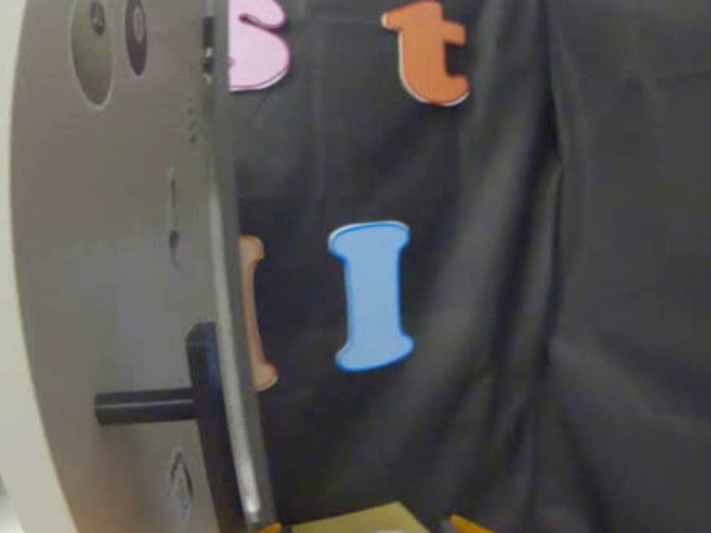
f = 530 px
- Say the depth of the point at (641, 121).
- 0.788 metres from the camera.
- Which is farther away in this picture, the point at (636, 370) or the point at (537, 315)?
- The point at (537, 315), I'd say.
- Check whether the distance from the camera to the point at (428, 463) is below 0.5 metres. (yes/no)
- no
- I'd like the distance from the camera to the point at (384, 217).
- Estimated at 0.942 metres.
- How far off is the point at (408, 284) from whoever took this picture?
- I'd estimate 0.974 metres.
